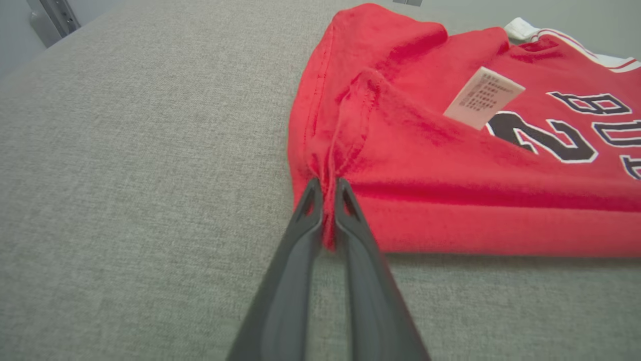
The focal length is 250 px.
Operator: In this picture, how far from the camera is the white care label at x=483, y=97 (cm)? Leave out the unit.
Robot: 13.4
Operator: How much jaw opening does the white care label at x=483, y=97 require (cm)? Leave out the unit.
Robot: 3.3
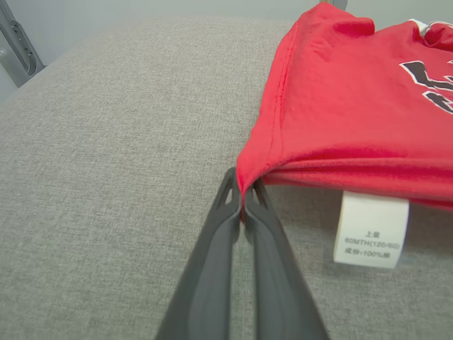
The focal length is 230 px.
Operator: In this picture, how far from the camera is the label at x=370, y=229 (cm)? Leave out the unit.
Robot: 10.0
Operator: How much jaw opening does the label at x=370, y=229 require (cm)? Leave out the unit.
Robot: 2.9
